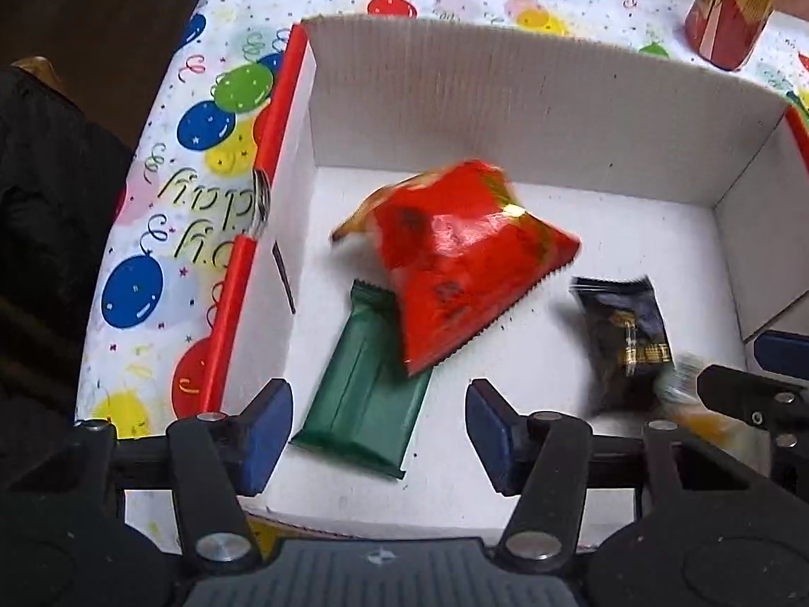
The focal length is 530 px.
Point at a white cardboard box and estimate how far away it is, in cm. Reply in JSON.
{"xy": [527, 105], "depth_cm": 26.3}
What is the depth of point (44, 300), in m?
0.40
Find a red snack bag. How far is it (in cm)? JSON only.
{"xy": [456, 264], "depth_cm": 22.6}
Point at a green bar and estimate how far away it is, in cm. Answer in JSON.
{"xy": [368, 395], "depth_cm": 23.9}
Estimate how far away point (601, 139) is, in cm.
27.7
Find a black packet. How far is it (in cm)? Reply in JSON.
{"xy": [626, 342], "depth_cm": 23.4}
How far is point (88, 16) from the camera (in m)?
1.61
